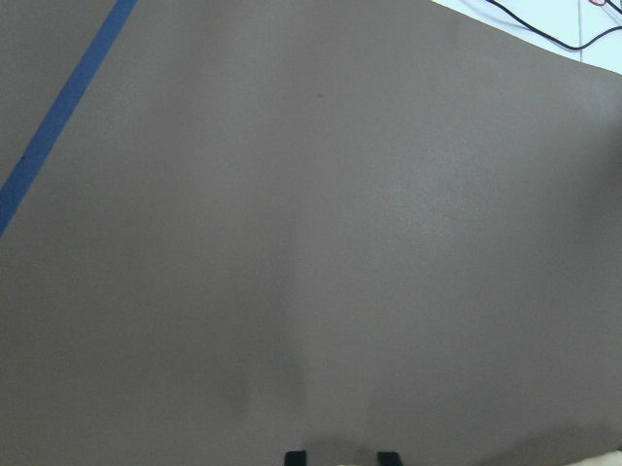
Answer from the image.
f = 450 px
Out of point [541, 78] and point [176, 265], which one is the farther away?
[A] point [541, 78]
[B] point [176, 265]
[A]

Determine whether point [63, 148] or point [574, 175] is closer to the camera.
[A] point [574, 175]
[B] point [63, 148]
[B]

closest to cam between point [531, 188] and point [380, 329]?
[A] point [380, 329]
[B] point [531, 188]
[A]

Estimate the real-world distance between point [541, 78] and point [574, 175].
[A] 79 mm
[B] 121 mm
[A]

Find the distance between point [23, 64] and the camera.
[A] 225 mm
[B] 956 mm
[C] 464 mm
[A]

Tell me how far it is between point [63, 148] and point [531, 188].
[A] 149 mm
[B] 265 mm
[B]

